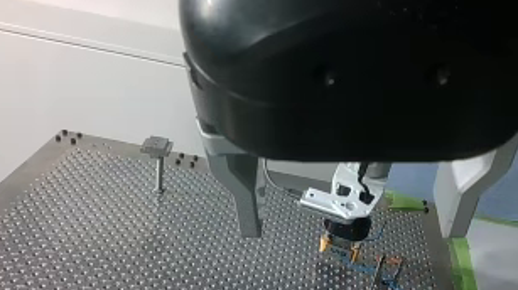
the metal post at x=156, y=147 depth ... 0.857 m
